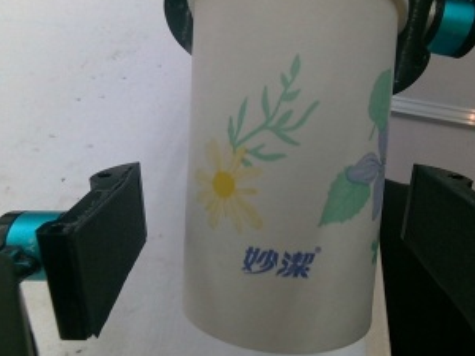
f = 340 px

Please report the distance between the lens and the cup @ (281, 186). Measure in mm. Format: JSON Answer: {"estimate_mm": 82}
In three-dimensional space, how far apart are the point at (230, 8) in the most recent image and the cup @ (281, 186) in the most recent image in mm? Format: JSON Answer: {"estimate_mm": 45}
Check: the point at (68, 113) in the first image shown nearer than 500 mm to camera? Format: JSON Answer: {"estimate": true}
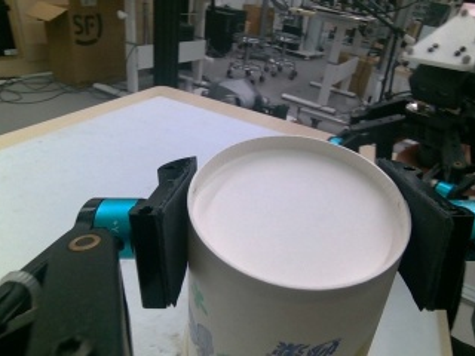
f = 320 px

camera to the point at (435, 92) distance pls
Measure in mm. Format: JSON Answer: {"estimate_mm": 249}
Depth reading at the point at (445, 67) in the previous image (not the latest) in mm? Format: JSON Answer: {"estimate_mm": 1105}
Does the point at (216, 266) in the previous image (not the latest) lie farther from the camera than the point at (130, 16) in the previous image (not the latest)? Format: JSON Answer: {"estimate": false}
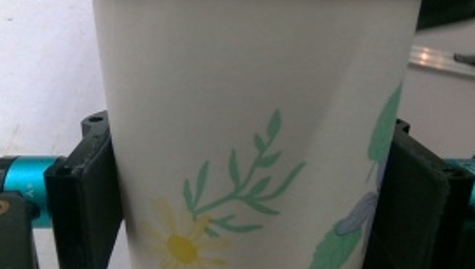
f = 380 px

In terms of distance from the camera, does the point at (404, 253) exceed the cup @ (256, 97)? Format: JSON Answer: {"estimate": true}
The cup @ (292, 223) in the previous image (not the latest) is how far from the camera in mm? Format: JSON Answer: {"estimate_mm": 86}
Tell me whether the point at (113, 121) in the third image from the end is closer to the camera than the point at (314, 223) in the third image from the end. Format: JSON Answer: {"estimate": false}
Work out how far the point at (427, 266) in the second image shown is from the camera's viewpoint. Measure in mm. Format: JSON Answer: {"estimate_mm": 77}
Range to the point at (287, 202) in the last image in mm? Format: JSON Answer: {"estimate_mm": 68}
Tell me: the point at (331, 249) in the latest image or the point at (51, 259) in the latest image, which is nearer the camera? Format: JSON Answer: {"estimate": "point at (331, 249) in the latest image"}
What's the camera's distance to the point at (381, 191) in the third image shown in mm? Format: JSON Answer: {"estimate_mm": 92}
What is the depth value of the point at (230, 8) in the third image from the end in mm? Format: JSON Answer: {"estimate_mm": 84}
